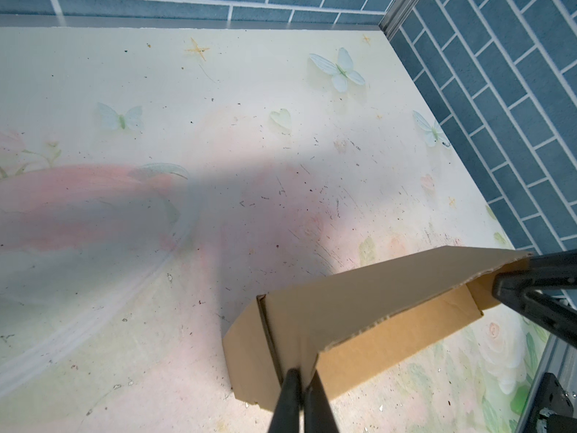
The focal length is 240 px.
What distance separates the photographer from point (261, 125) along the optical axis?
1.122 feet

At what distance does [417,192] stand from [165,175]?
0.393 meters

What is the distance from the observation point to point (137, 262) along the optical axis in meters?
0.231

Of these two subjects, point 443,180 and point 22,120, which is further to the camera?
point 443,180

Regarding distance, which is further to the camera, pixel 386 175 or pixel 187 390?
pixel 386 175

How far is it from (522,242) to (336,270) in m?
0.539

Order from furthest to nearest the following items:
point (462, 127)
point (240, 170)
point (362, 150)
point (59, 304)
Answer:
point (462, 127) > point (362, 150) > point (240, 170) > point (59, 304)

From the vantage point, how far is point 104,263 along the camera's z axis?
221mm

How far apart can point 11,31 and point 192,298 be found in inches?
11.75

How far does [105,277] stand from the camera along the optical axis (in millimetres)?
218

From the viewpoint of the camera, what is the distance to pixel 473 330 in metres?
0.370

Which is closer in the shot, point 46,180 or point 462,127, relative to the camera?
point 46,180

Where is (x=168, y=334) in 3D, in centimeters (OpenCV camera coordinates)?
(-10.6, 9.9, 21.9)

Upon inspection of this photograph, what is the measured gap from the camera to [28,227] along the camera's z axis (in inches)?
8.32

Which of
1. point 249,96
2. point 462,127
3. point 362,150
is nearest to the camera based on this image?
point 249,96

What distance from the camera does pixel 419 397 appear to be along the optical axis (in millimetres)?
292

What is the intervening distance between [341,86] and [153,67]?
0.290 metres

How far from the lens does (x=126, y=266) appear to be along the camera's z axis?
226mm

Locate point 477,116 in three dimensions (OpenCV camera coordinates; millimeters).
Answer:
(422, -208, 537)

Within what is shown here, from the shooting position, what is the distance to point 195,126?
0.303m

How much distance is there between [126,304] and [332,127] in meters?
0.345

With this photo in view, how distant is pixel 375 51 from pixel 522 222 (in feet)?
1.594

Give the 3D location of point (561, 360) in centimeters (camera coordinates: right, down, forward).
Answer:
(52.7, 25.8, 42.5)
